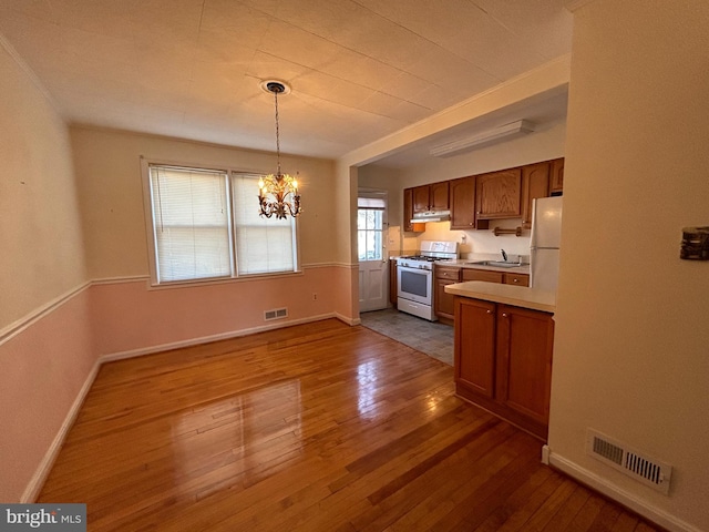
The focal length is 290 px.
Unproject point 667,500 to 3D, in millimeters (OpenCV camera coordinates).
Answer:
(1490, 1116, 1361)

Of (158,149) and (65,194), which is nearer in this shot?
(65,194)

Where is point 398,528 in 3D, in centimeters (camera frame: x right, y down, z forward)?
(21, 127, 139)

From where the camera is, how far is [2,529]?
127 centimetres

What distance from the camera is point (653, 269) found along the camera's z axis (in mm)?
1350

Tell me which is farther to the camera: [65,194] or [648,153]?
[65,194]

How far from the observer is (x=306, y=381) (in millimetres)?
2812

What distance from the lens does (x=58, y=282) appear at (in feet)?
7.32

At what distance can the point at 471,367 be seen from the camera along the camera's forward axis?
239 cm

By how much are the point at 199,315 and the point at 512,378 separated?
3657 mm

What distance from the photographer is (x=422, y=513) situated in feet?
4.80

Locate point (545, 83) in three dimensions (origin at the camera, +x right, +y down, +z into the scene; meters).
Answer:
(1.34, -1.28, 2.01)

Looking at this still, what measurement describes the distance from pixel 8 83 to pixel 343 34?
204 cm

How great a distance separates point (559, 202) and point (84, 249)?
5.15 metres

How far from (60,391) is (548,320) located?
3.46 m

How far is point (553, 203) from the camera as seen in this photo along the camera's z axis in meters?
3.10

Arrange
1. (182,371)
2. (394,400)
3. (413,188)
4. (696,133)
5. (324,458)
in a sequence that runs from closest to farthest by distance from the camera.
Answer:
(696,133)
(324,458)
(394,400)
(182,371)
(413,188)

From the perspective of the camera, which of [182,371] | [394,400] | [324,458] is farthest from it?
[182,371]

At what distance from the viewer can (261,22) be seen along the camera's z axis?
5.23ft

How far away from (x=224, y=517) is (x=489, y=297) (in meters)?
2.09

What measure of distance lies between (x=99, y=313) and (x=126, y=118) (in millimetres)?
2142

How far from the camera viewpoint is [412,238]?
5.75 metres

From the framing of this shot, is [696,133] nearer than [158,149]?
Yes
